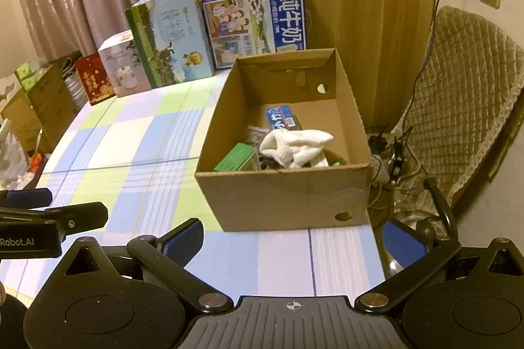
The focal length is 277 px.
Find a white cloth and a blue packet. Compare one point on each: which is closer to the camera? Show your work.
White cloth: at (297, 147), depth: about 42.0 cm
Blue packet: at (282, 117), depth: about 54.5 cm
Depths: 42.0 < 54.5
Closer: white cloth
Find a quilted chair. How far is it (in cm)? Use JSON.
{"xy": [474, 92], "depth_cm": 60.5}
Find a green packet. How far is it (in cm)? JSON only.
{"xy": [235, 159], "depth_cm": 35.1}
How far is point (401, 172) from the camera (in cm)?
85.6
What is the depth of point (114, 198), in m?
0.469
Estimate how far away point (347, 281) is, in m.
0.334
